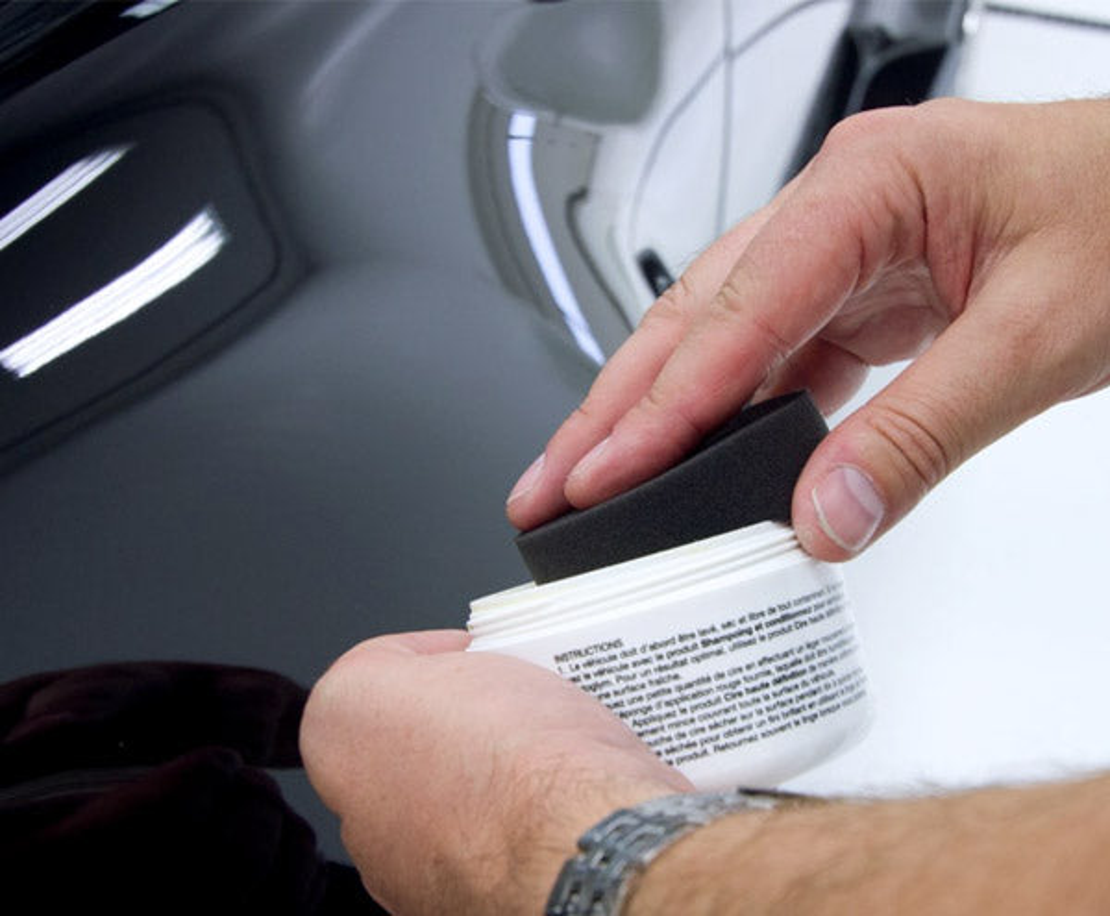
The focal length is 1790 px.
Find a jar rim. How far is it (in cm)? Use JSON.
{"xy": [633, 581], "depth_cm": 40.1}
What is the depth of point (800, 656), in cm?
40.7
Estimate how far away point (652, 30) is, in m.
0.56
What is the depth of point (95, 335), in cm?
45.4
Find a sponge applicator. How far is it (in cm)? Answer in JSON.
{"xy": [687, 493], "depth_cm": 42.9}
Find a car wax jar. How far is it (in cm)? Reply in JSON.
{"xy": [702, 652], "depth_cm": 39.7}
